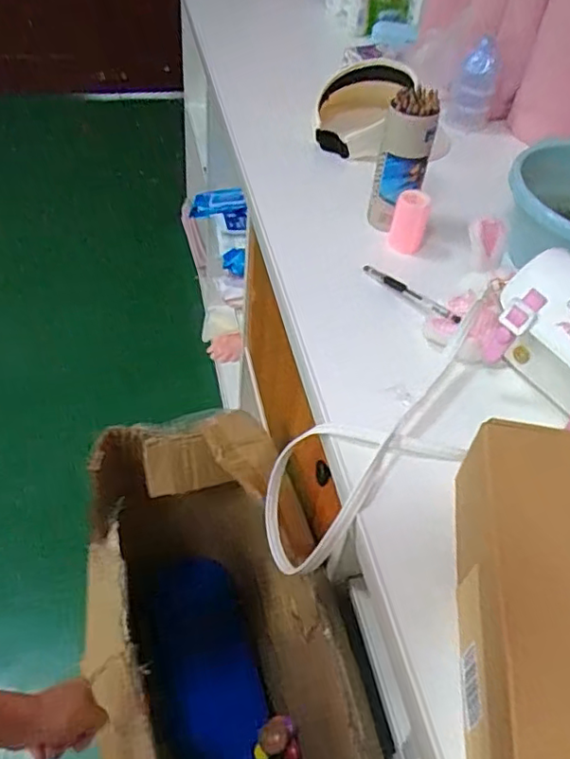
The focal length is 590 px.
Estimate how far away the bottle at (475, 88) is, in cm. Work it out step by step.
Endpoints: (486, 35), (462, 130)
Actual size ≈ 17.8 cm
Apparent size = √((486 - 462)² + (130 - 35)²) = 98 px
Depth = focal length × actual size / apparent size = 590 × 17.8 / 98 = 107.2 cm
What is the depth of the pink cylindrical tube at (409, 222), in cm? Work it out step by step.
Endpoints: (418, 190), (401, 254)
Actual size ≈ 8.9 cm
Apparent size = √((418 - 401)² + (254 - 190)²) = 66 px
Depth = focal length × actual size / apparent size = 590 × 8.9 / 66 = 79.6 cm
